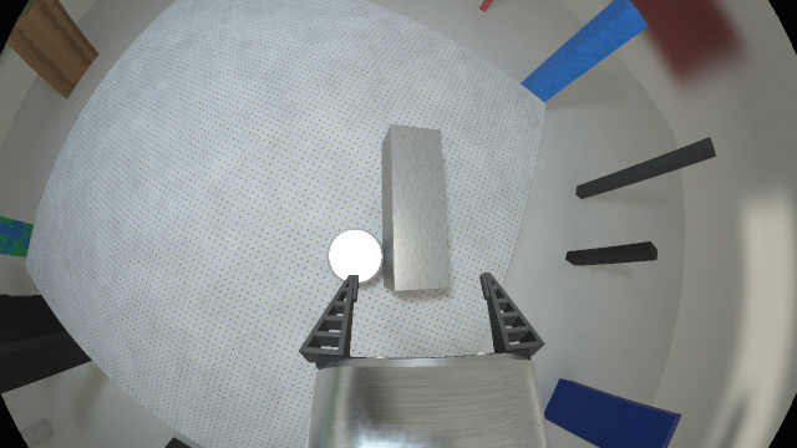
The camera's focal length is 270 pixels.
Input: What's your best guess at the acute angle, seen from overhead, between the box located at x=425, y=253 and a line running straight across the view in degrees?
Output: 89°
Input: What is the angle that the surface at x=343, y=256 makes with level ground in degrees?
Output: 0°
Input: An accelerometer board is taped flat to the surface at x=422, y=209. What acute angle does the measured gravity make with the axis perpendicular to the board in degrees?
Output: 0°
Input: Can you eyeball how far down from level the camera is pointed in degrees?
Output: 73°
